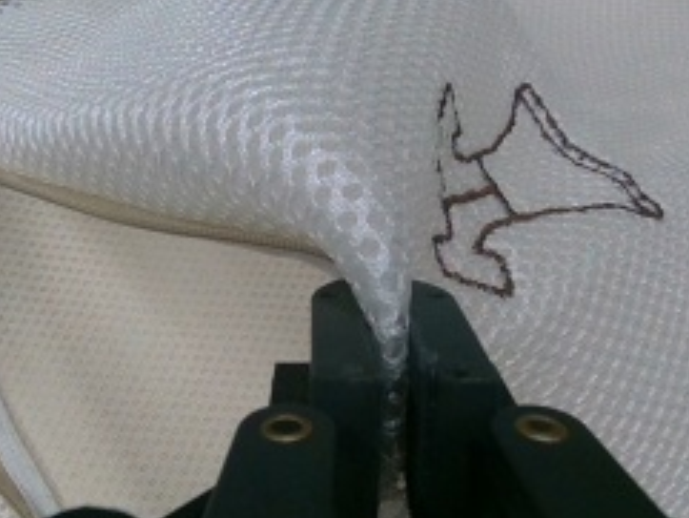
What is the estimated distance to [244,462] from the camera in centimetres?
6.7

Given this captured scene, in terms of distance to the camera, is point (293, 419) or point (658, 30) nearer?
point (293, 419)

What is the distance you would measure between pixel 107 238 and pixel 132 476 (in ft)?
0.259

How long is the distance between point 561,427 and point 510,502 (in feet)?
0.042

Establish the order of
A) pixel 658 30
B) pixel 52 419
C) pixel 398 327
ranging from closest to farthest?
1. pixel 398 327
2. pixel 52 419
3. pixel 658 30

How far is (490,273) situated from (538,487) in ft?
0.473

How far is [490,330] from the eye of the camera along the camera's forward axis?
19.4 cm

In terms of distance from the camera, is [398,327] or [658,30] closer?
[398,327]

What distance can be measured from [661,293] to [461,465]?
0.162 meters

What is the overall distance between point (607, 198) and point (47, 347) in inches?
8.02

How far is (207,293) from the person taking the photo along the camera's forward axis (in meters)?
0.203

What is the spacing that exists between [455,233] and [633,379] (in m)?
0.073

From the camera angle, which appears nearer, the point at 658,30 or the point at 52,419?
the point at 52,419

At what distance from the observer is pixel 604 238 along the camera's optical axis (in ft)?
0.720

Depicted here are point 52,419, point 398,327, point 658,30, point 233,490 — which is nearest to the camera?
point 233,490

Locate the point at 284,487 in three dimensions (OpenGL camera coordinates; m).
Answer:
(-0.006, -0.024, -0.063)

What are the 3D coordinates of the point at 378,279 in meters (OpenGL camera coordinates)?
(0.005, -0.003, -0.101)

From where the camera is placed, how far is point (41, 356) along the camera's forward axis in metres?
0.198

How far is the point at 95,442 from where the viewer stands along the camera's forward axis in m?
0.188

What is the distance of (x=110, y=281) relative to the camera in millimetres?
206

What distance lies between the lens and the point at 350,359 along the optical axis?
0.086 metres

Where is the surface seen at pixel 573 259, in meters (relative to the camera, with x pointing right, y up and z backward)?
(0.076, 0.000, -0.211)

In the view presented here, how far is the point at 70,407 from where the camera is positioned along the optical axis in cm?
19.2
